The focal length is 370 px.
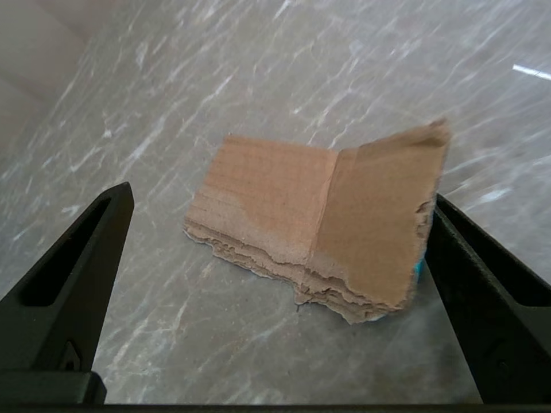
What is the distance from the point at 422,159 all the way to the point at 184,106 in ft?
0.540

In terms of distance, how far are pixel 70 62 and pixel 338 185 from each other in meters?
0.339

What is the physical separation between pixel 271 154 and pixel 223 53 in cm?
9.8

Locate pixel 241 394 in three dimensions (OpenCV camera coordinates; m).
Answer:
(-0.013, 0.072, 0.141)

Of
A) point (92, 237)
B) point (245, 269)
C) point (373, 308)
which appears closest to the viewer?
point (92, 237)

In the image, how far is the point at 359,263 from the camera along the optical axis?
12.1cm

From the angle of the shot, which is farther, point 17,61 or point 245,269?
point 17,61

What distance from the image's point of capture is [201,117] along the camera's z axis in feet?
0.727

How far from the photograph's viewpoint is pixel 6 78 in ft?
1.072

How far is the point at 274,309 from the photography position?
14.9 cm

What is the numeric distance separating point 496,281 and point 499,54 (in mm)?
105

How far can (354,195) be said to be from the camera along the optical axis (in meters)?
0.135

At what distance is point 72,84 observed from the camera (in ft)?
1.098

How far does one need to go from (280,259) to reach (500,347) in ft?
0.279

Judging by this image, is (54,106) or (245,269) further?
(54,106)

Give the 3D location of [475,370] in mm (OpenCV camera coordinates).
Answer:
(46, 38, 91)

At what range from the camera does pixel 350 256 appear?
0.125m

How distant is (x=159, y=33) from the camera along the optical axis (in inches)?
11.41

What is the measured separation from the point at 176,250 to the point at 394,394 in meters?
0.116

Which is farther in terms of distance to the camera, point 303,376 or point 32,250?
point 32,250

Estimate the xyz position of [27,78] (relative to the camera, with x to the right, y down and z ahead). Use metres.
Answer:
(-0.239, -0.123, 0.338)

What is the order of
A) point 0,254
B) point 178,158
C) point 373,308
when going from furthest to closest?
point 0,254 → point 178,158 → point 373,308

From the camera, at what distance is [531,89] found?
140 mm
